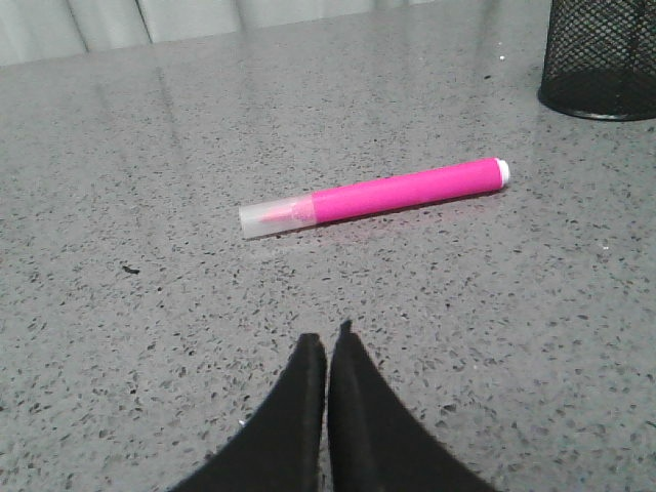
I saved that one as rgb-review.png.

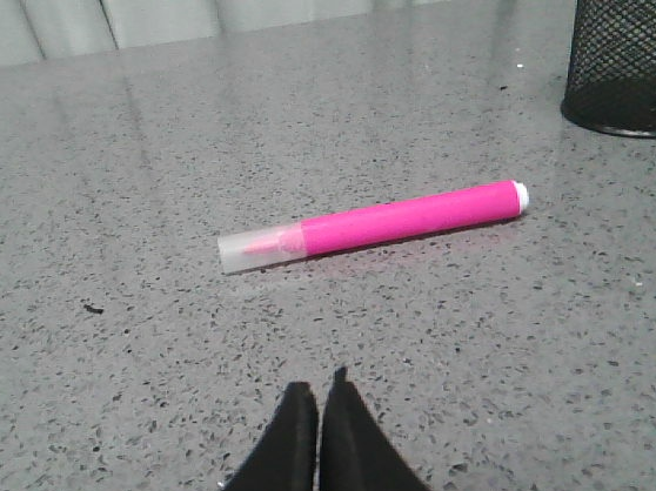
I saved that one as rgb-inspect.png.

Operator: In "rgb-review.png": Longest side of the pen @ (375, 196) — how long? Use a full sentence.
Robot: The object referred to as the pen @ (375, 196) is roughly 0.130 metres long.
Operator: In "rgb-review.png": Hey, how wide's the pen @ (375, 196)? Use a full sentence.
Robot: The pen @ (375, 196) measures 0.015 metres across.
